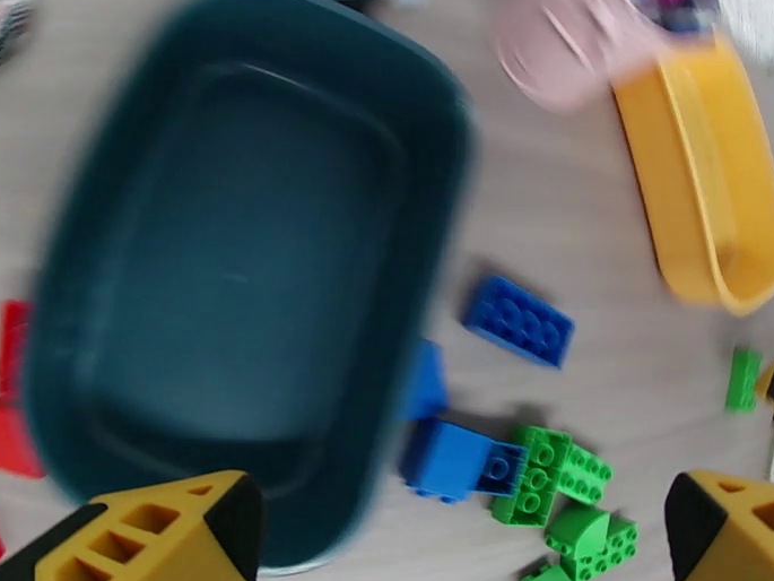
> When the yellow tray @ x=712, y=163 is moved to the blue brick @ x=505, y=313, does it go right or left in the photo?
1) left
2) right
1)
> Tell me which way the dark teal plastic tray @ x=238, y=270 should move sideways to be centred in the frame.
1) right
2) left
1)
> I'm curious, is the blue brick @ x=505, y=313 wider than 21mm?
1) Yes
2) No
1)
